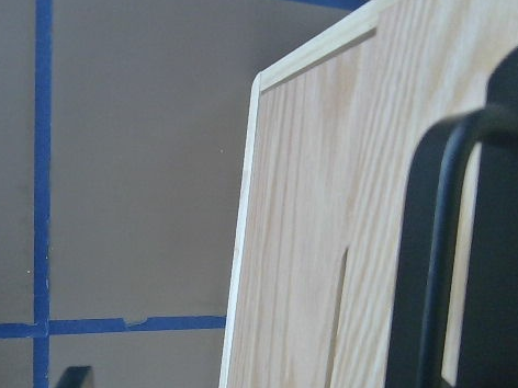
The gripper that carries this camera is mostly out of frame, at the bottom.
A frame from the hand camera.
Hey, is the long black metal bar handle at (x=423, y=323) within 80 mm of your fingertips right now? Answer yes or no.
yes

